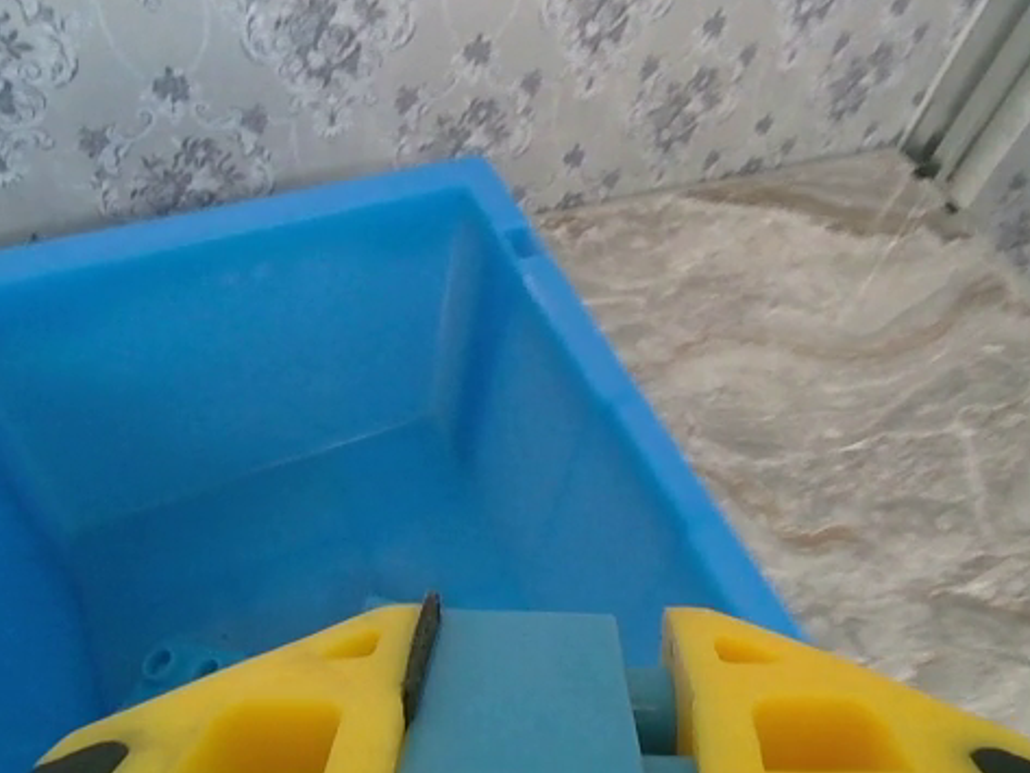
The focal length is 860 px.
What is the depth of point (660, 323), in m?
0.372
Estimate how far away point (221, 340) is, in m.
0.236
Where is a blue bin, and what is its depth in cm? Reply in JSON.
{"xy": [221, 430], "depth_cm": 26.4}
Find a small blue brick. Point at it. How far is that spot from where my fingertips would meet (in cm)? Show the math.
Where the fingertips would meet: at (545, 660), depth ~ 9.3 cm
Small blue brick: at (519, 767), depth ~ 6.7 cm
Forward = object depth - fingertip depth = 6.7 - 9.3 = -2.6 cm
Right of the fingertips ~ -0.2 cm
Down from the fingertips ~ -0.1 cm
Distance = sqrt(forward**2 + right**2 + down**2) = sqrt((-2.6)**2 + (-0.2)**2 + (-0.1)**2) = 2.6 cm
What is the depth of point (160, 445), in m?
0.255
